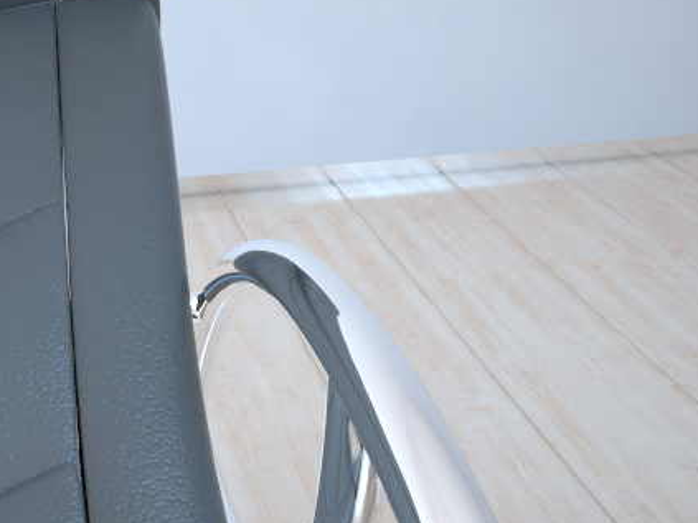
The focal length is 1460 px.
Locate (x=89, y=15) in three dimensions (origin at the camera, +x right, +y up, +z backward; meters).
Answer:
(-0.20, 0.19, -1.11)

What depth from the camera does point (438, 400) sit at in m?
2.14

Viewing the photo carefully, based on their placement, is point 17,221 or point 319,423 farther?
point 319,423

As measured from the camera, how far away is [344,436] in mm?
631

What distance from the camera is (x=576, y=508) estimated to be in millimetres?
1837

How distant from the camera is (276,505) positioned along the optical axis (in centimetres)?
185

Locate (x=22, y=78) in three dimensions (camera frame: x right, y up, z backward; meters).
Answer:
(-0.24, 0.13, -1.05)

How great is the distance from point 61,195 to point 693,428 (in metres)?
1.30

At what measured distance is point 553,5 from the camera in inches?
126

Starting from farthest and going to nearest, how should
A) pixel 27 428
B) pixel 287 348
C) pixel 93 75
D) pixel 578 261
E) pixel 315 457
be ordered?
1. pixel 578 261
2. pixel 287 348
3. pixel 315 457
4. pixel 93 75
5. pixel 27 428

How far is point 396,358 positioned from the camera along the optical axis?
23.6 inches

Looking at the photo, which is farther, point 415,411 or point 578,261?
point 578,261

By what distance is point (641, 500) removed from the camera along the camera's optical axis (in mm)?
1856

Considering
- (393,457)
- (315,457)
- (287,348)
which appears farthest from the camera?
(287,348)

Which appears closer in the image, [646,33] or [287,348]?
[287,348]

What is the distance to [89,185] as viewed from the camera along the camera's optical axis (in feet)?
3.16

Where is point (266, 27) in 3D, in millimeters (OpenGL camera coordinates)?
(-174, 491, -3067)

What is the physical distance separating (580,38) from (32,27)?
2282mm

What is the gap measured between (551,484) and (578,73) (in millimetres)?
1557

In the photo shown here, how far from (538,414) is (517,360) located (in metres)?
0.20

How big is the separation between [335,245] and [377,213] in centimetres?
21

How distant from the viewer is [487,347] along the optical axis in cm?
233

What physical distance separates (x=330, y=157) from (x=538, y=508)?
1.48m
